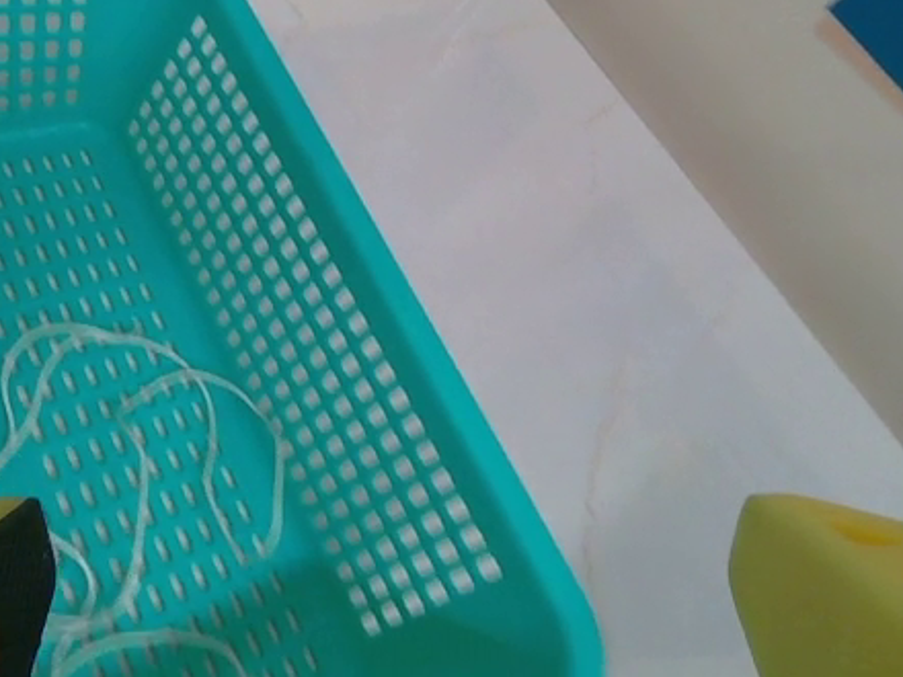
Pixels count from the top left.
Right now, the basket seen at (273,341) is 23.9 cm from the gripper tips.
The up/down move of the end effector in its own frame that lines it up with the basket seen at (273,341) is 10.9 cm down.
